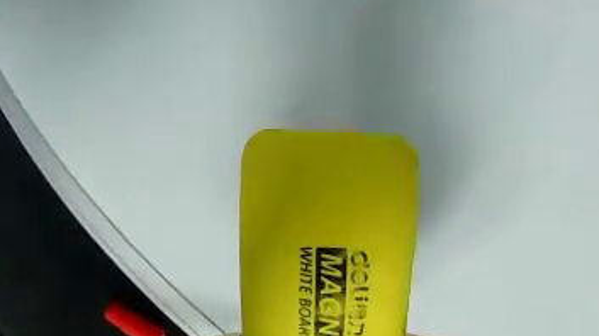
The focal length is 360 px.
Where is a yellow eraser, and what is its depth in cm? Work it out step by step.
Position in the image: (330, 197)
Endpoints: (241, 295), (407, 300)
Size in the image = √((407 − 241)² + (300 − 295)²) = 166 px
Physical size ≈ 4.2 cm
Depth = focal length × physical size ÷ size in the image = 360 × 4.2 ÷ 166 = 9.1 cm
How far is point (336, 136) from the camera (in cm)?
8.8
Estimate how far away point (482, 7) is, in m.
0.17
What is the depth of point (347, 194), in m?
0.09
